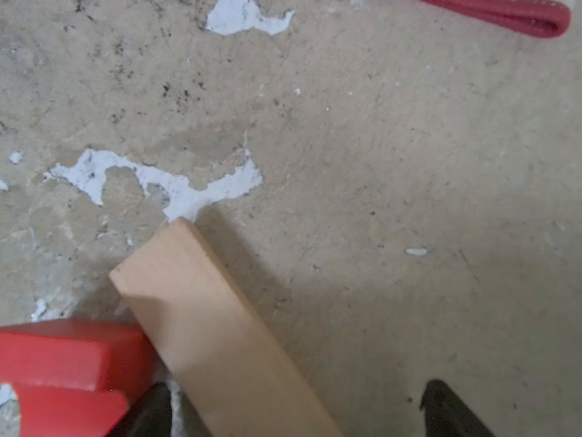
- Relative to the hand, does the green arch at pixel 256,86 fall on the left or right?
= Not visible.
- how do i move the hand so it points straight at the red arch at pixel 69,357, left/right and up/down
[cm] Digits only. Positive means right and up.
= -4.9, +2.4
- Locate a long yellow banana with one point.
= Long yellow banana not visible.
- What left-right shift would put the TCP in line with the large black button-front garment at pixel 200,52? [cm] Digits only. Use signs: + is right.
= No large black button-front garment visible.
